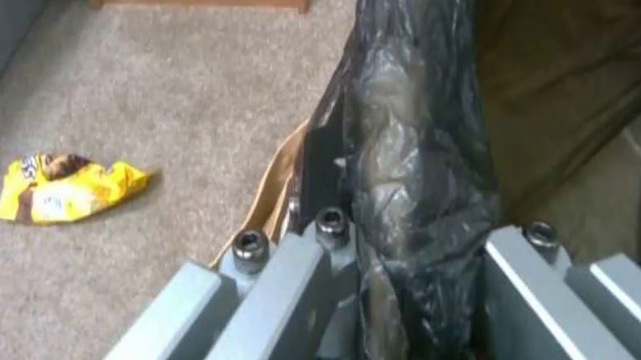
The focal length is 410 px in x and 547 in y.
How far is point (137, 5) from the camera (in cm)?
70.9
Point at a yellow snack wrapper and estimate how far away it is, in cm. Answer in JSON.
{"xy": [47, 187], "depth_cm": 47.5}
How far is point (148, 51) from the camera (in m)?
0.642
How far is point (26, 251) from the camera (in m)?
0.466
